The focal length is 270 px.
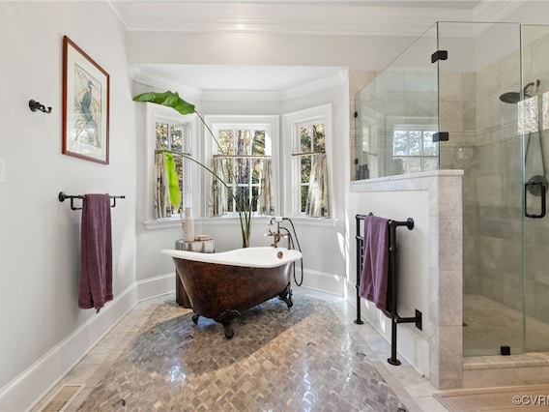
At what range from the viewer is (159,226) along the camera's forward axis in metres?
3.11

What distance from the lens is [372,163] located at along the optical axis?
2.70 meters

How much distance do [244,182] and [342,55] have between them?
1857 millimetres

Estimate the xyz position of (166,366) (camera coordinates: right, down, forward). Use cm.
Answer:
(-72, 106, 177)

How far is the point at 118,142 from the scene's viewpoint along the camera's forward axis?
252cm

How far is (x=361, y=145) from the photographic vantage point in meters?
2.88

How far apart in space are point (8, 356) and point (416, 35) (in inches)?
164

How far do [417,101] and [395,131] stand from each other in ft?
1.01

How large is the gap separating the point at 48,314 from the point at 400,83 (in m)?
3.16

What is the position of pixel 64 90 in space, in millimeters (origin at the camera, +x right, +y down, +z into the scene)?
(-1370, -751, 1710)

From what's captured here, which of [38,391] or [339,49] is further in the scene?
[339,49]

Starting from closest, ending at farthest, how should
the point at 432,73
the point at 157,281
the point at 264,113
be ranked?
the point at 432,73, the point at 157,281, the point at 264,113

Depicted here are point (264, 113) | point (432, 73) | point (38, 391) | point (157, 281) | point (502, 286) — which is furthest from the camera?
point (264, 113)

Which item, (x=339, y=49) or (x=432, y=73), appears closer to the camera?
(x=432, y=73)

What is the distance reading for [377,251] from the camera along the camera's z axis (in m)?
2.01

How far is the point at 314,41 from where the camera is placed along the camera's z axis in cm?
289

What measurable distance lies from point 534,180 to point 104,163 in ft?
11.6

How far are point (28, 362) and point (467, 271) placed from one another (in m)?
3.12

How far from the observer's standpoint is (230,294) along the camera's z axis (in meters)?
2.18

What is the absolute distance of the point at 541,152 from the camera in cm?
228

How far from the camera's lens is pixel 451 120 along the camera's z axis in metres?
2.86

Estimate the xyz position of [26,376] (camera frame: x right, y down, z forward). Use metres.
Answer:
(-1.32, 0.91, 1.39)

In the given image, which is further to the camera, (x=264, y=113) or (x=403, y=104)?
(x=264, y=113)
